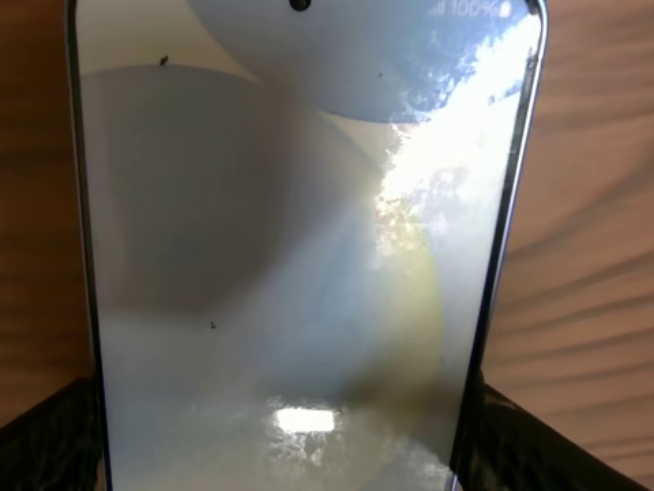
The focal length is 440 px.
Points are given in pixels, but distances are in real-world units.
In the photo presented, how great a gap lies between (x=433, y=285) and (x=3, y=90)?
0.087m

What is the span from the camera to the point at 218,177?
7.1 cm

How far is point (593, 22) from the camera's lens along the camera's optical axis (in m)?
0.081

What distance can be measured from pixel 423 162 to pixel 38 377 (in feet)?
0.312

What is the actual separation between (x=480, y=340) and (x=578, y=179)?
0.119 feet

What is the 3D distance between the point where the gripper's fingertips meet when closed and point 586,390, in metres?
0.068

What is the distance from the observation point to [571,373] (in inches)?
4.01

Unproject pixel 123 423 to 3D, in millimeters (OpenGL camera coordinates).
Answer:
(-40, -35, -84)

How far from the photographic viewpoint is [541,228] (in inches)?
3.60

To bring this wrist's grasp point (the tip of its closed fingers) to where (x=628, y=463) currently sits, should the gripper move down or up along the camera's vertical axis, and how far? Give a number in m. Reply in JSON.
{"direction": "down", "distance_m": 0.017}

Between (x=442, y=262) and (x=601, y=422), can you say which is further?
(x=601, y=422)

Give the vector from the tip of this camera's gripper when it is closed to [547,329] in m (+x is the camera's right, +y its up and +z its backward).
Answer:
(0.056, 0.016, -0.003)

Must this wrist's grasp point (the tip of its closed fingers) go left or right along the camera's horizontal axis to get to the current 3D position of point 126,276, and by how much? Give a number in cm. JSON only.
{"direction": "left", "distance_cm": 2.6}

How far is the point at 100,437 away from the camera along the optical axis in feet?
0.276

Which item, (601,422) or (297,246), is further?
(601,422)

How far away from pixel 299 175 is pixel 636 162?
6.6 cm

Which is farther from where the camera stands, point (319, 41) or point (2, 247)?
point (2, 247)

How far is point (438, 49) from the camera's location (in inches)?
2.67

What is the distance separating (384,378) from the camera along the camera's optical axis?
8.4cm

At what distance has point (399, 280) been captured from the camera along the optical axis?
3.10 inches

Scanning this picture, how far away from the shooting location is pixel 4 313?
0.091 meters

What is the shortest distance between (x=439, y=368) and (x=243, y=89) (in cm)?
6.1

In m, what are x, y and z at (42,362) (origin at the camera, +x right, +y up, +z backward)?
(-0.064, -0.026, -0.095)

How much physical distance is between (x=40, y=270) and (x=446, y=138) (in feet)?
0.276

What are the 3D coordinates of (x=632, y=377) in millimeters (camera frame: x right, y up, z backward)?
(67, -29, -103)
